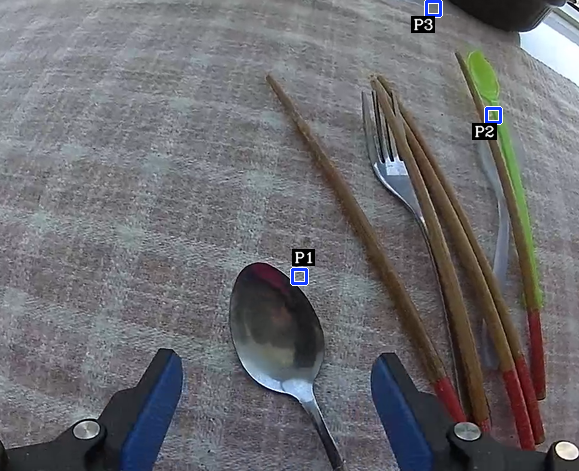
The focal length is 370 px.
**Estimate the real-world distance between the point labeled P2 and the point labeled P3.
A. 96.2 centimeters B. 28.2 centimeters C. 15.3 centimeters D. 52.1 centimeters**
C. 15.3 centimeters

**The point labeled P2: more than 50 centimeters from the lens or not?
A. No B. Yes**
A. No

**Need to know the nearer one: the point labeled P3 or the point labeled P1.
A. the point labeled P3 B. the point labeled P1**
B. the point labeled P1

